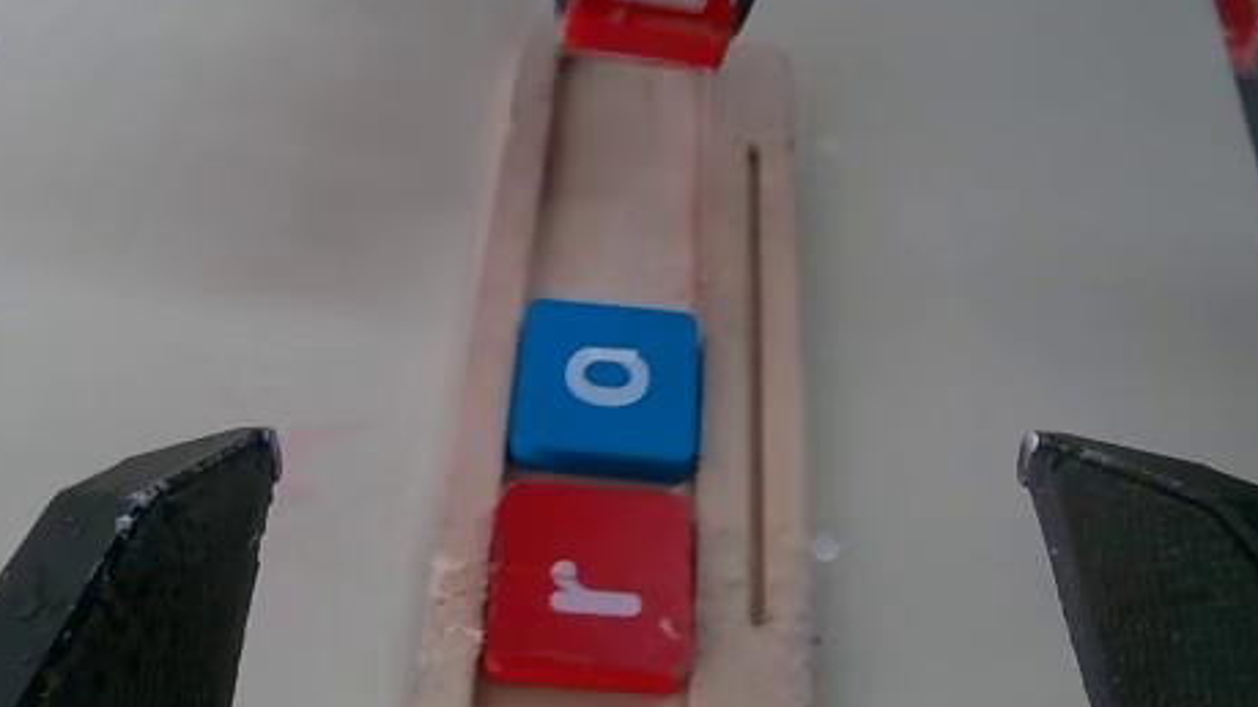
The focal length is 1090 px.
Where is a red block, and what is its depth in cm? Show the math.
Position in the image: (593, 563)
Edges: (585, 686), (599, 486)
Apparent size = sqrt((599 - 585)**2 + (686 - 486)**2) = 200 px
True size ~ 3.2 cm
Depth = focal length * true size / apparent size = 1090 * 3.2 / 200 = 17.4 cm
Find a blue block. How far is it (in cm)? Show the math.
Position in the image: (604, 393)
Edges: (516, 383), (699, 398)
Apparent size = sqrt((699 - 516)**2 + (398 - 383)**2) = 184 px
True size ~ 3.1 cm
Depth = focal length * true size / apparent size = 1090 * 3.1 / 184 = 18.4 cm
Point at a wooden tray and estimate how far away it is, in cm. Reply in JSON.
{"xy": [642, 193], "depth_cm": 22.0}
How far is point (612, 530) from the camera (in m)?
0.17
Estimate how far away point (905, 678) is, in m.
0.17
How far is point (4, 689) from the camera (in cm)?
6.1
